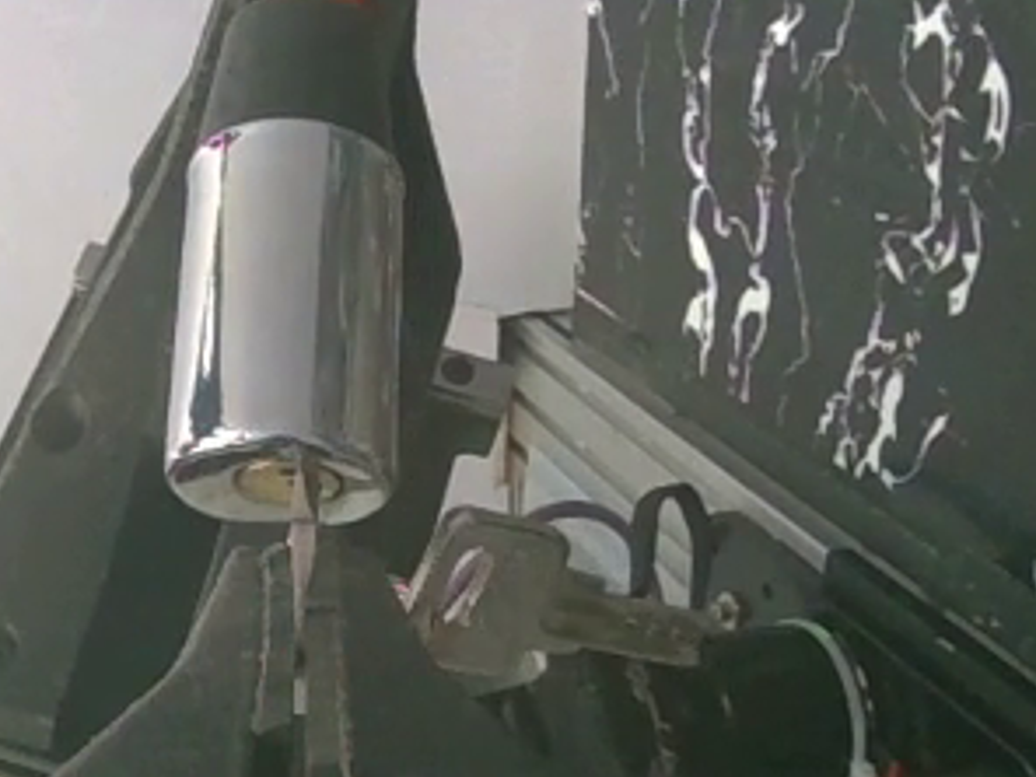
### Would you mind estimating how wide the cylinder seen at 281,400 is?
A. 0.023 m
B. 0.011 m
A

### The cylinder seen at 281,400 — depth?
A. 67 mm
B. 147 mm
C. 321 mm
B

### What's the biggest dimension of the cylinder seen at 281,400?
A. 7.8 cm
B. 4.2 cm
B

